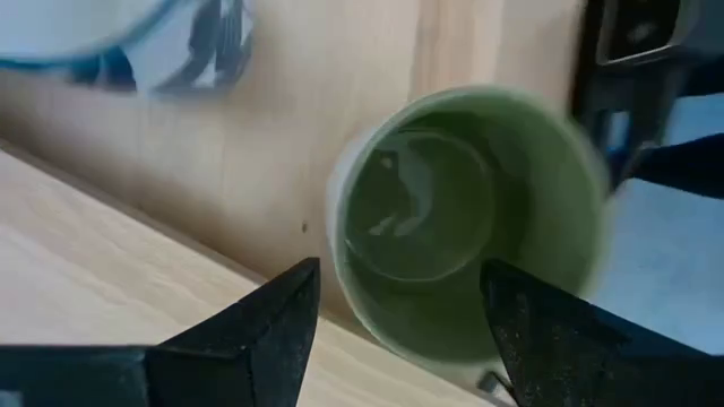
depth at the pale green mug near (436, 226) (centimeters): 20.8
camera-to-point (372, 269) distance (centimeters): 20.2
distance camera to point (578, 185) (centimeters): 13.4
